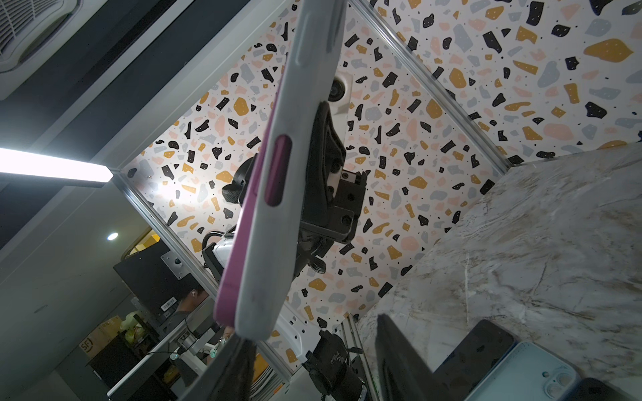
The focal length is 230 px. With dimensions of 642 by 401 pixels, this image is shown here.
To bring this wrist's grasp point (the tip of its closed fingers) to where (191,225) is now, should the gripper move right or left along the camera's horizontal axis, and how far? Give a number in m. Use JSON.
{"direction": "left", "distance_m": 0.453}

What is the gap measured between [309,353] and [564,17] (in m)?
0.806

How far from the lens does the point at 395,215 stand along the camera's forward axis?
2.666 ft

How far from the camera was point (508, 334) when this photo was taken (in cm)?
35.3

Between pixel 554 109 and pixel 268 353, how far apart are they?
41.64 inches

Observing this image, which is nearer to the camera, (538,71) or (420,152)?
(538,71)

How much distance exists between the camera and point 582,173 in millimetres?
500

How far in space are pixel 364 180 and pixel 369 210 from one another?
64.0 centimetres

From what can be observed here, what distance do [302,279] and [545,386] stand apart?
24.91 inches

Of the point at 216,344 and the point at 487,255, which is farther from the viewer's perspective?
the point at 216,344

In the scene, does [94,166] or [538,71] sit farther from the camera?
[94,166]

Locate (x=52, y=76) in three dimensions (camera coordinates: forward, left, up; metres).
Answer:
(1.591, 1.862, 0.811)

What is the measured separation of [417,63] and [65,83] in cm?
235.2

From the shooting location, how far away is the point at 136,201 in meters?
0.789

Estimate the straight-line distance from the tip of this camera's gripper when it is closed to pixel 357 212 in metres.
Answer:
0.101

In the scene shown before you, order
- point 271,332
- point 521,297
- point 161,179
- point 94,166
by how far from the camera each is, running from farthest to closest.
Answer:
point 161,179 → point 94,166 → point 521,297 → point 271,332

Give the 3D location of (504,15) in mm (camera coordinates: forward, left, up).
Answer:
(519, -433, 394)

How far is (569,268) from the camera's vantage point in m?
0.368

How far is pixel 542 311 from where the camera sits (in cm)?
35.0

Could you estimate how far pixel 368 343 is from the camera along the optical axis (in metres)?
0.603

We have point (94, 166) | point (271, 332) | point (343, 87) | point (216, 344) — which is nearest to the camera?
point (271, 332)

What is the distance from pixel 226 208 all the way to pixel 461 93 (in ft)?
2.923

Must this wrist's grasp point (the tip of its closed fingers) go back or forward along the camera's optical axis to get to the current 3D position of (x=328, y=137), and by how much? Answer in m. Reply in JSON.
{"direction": "forward", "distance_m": 0.053}

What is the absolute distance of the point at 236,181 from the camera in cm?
27.5

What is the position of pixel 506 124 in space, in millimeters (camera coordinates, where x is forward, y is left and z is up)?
(694, -586, 212)

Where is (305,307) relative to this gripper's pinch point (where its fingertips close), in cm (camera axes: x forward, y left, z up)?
(71.4, 3.9, -31.7)

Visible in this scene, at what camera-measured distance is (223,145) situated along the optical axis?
841mm
